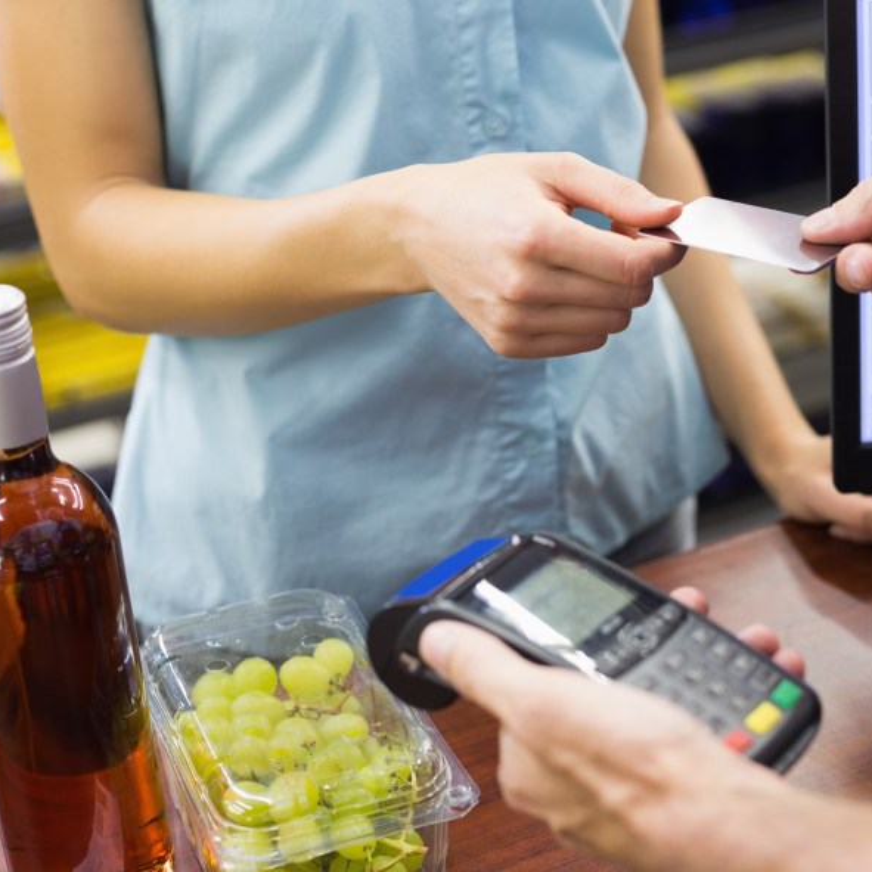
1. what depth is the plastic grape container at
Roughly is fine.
91 centimetres
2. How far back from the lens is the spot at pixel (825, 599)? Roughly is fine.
115 centimetres
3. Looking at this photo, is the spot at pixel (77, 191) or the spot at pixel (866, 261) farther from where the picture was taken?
the spot at pixel (77, 191)
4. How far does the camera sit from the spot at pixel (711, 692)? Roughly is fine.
87 centimetres
